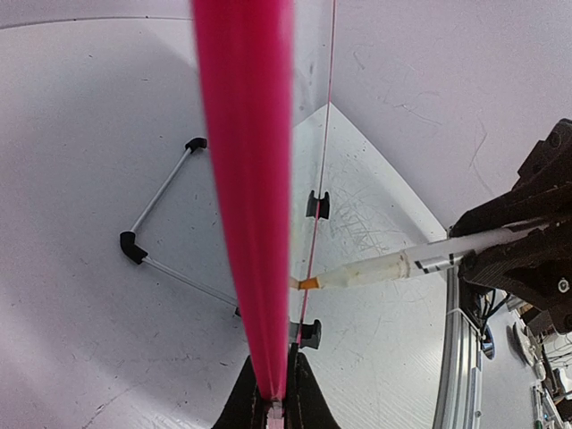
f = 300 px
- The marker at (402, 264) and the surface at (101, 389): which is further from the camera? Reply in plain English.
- The surface at (101, 389) sits farther back.
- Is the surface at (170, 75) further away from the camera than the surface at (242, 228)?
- Yes
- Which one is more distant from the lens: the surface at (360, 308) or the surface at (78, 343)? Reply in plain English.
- The surface at (360, 308) lies farther out.
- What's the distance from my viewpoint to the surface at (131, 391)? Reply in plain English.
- About 14.9 cm from the camera.
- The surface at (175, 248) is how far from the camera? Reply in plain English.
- Maybe 23.1 cm.
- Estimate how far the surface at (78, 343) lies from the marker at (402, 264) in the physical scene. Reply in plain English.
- ~18.3 cm
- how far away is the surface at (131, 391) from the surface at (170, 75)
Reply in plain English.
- Looks like 36.2 cm.
